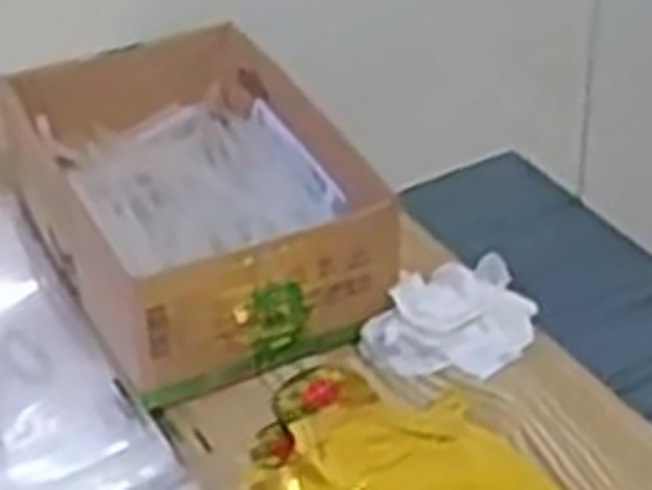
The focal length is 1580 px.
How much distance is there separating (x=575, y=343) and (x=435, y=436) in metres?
0.14

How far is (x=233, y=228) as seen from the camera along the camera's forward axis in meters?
0.73

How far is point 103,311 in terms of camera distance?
70.3 centimetres

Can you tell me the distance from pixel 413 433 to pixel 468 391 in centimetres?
4.1

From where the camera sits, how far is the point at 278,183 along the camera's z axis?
746 millimetres

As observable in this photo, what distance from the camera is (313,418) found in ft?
2.21

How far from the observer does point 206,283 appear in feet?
2.13

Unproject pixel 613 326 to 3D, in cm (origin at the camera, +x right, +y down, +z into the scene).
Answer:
(14.3, 4.0, 77.3)

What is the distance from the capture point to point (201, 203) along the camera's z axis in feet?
2.46

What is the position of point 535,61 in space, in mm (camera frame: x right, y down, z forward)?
(183, -160, 1370)

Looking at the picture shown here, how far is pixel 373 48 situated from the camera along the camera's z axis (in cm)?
144.0

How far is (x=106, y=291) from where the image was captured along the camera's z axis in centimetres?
69.6

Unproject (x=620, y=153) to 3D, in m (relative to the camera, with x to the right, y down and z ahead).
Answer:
(0.340, -0.105, 1.800)

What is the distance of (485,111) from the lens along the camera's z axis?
1430 mm
